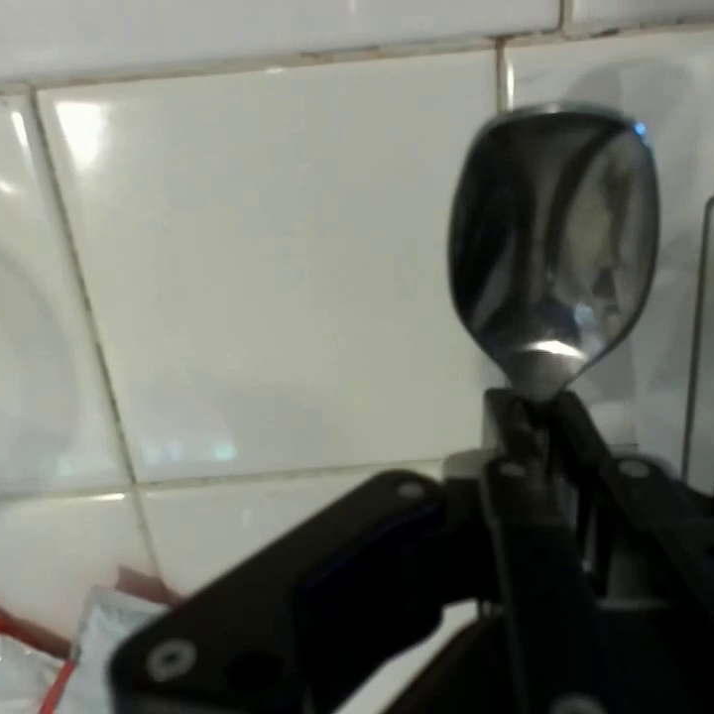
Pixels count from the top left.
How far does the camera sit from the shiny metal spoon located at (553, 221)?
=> 15.6 centimeters.
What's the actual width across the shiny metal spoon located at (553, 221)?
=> Somewhere near 4.6 centimeters.
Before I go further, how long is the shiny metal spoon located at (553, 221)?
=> 6.5 centimeters, roughly.
